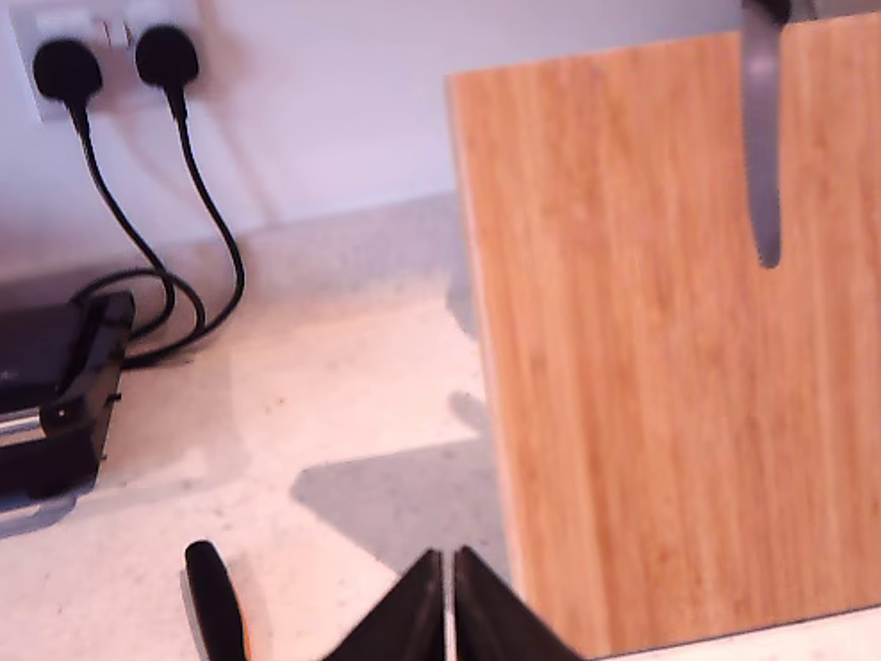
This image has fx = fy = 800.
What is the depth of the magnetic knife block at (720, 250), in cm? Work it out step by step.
True span ≈ 27.1 cm
Edge pixels: (692, 40), (771, 624)
Span in the image = √((771 - 692)² + (624 - 40)²) = 589 px
Depth = focal length × true span / span in the image = 800 × 27.1 / 589 = 36.8 cm
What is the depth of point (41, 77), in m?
0.628
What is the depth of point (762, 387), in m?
0.364
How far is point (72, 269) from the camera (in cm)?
71.2
